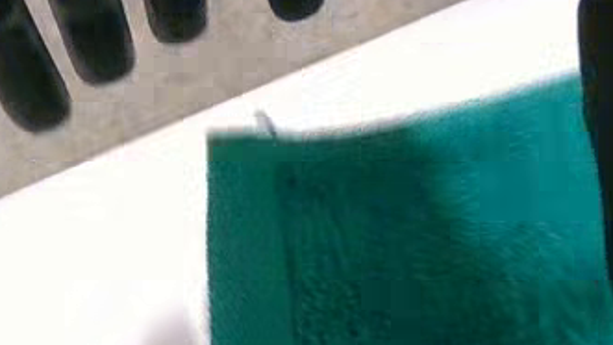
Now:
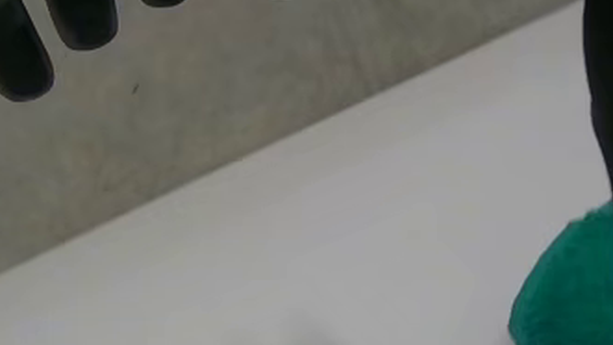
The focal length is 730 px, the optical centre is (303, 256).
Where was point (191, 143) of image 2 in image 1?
[289, 29]
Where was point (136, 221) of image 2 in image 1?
[220, 117]
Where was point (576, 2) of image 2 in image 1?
out of view
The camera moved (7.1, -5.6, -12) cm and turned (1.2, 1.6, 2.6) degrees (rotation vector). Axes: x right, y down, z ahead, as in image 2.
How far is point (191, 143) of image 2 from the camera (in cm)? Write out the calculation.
Same point in image 1: (289, 29)
Lens distortion: small
With the camera's turn undone = (289, 29) rotated by (-1.2, -1.6, -2.6) degrees = (259, 47)
Disparity in y = 47 - 143 = -96 px
Pixels from centre = 47 - 256 = -209 px
Depth = (focal length · move down - pixels from centre · move ahead) / disparity = (730 · (-5.6) - (-209) · (-12)) / (-96) = (-4088 - 2508) / (-96) = -6596 / (-96) = 68.7 cm
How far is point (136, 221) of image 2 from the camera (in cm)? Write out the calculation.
Same point in image 1: (220, 117)
Lens distortion: small
With the camera's turn undone = (220, 117) rotated by (-1.2, -1.6, -2.6) degrees = (194, 137)
Disparity in y = 137 - 221 = -84 px
Pixels from centre = 137 - 256 = -119 px
Depth = (focal length · move down - pixels from centre · move ahead) / disparity = (730 · (-5.6) - (-119) · (-12)) / (-84) = (-4088 - 1428) / (-84) = -5516 / (-84) = 65.7 cm
